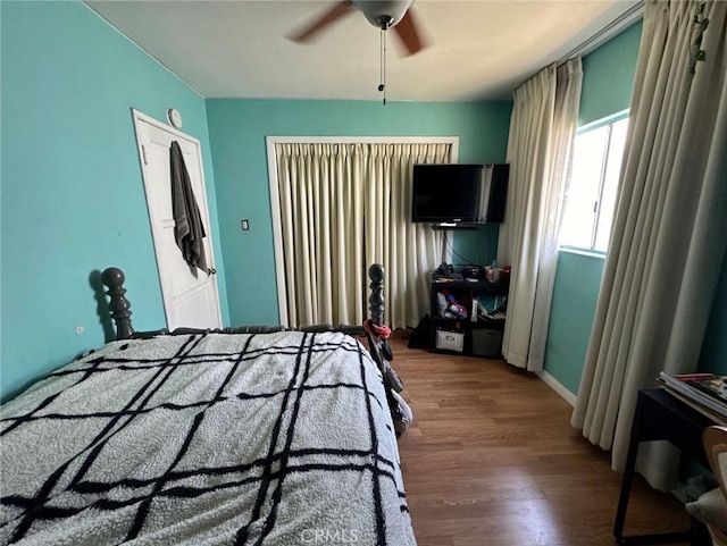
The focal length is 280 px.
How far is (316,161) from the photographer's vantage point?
2.96 m

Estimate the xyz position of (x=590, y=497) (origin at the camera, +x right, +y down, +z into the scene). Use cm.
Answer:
(117, 116, 147)

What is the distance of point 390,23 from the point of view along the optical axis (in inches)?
54.9

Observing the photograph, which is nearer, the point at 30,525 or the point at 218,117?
the point at 30,525

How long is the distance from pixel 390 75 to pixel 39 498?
113 inches

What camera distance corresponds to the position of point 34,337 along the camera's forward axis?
4.01ft

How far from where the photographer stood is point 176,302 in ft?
7.38

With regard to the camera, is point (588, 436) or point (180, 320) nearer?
point (588, 436)

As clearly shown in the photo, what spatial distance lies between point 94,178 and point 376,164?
2.27m

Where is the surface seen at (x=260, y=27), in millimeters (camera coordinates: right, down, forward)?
(-607, -1448, 1675)

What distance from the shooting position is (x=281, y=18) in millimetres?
1600

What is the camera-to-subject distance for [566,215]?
224cm

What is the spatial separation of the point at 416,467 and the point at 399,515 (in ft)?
3.79

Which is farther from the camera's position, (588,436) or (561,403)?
(561,403)

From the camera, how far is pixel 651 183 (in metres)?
1.40

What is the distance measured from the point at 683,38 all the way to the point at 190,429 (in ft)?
8.42

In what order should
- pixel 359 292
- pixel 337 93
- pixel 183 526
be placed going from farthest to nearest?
pixel 359 292, pixel 337 93, pixel 183 526

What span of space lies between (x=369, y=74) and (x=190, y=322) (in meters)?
2.57

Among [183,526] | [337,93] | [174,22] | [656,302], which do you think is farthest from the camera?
[337,93]

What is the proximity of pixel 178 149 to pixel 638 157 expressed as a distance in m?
3.04

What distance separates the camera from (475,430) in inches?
75.2

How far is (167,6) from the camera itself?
1.50m

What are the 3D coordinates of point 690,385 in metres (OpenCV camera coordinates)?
(1.24, 0.43, 1.08)
